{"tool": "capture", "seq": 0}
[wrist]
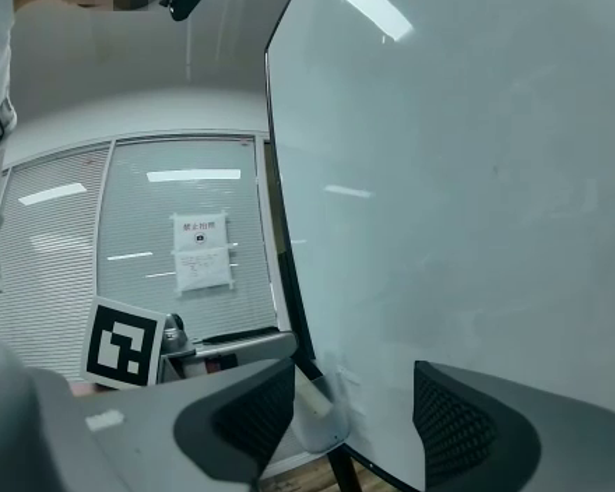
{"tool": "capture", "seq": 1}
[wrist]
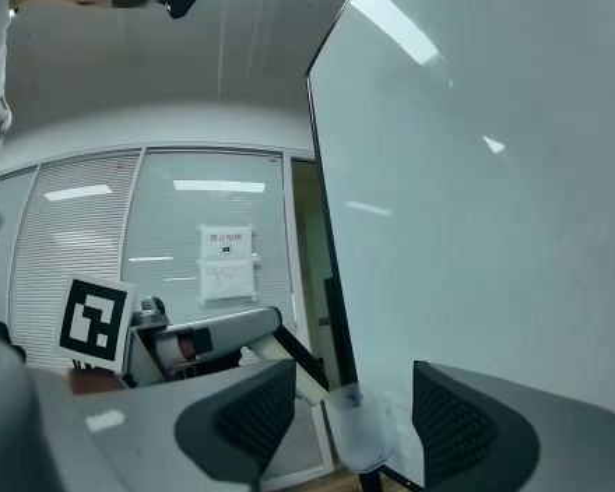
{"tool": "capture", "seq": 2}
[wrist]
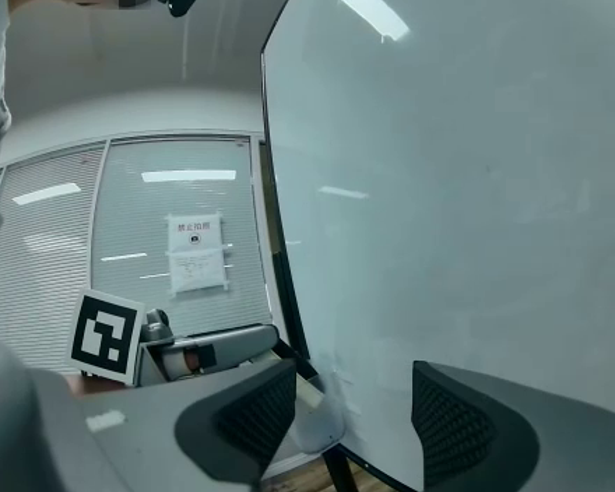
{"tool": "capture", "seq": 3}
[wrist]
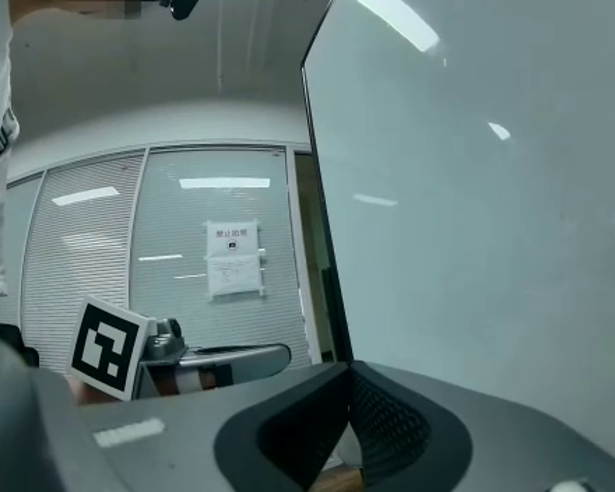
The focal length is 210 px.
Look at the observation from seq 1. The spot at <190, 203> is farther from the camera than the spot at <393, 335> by 114.6 centimeters.
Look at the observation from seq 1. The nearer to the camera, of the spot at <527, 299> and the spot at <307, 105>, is the spot at <527, 299>.
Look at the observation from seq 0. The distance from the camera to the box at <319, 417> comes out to 19.4 centimeters.
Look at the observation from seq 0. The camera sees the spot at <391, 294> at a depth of 15.3 centimeters.
